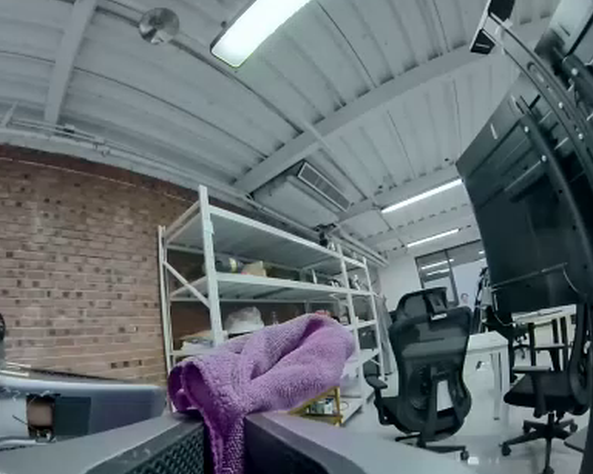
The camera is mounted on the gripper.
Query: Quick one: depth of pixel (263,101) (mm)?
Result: 1957
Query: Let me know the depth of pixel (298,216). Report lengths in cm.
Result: 336
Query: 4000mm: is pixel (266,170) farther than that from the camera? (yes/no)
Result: no
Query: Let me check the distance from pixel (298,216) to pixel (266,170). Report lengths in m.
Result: 0.96
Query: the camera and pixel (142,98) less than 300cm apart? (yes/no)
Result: yes
